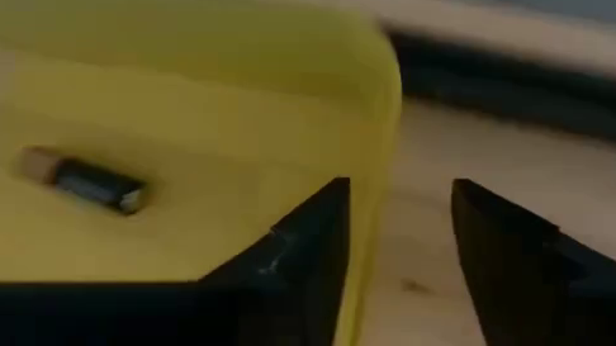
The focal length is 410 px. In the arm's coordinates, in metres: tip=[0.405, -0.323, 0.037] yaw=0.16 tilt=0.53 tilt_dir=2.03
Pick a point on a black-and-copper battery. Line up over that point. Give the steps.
Black-and-copper battery: at (53, 169)
Spot straight below the gripper: (411, 188)
Gap right in the image ≈ -0.138 m
Gap up in the image ≈ 0.006 m
Image right, in the arm's axes = (cos(yaw), sin(yaw)) = (cos(0.16), sin(0.16)) = (0.987, 0.159)
Image up, in the arm's axes = (-sin(yaw), cos(yaw)) = (-0.159, 0.987)
Move = gap right · image right + gap up · image up = -0.138 · (0.987, 0.159) + 0.006 · (-0.159, 0.987) = (-0.137, -0.016) m
New position = tip + move = (0.405, -0.323) + (-0.137, -0.016) = (0.268, -0.339) m
Length of the move = √((-0.137)² + (-0.016)²) = 0.138 m
Lined up to begin with (within 0.02 m)? 0.138 ≥ 0.02, so no
